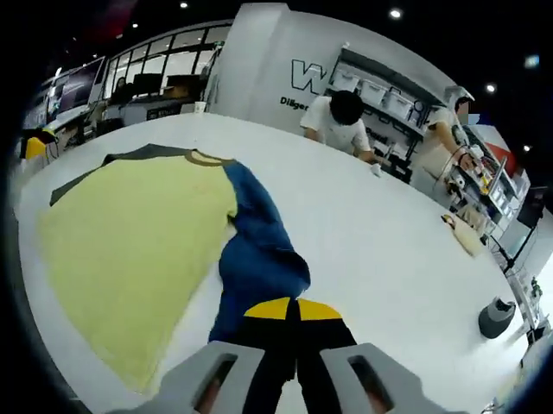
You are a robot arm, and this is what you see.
Measured from the camera, the closer of the blue sleeve seen at 259,259 and the tabletop seen at 389,250 is the blue sleeve.
The additional distance from the camera to the spot at 353,85, beyond the spot at 130,183, is 1.291 metres.
Between the spot at 147,170 and the spot at 351,173, the one that lies farther from the camera is the spot at 351,173.
The Euclidean distance from the tabletop seen at 389,250 to the blue sleeve seen at 259,259 measures 0.266 metres.
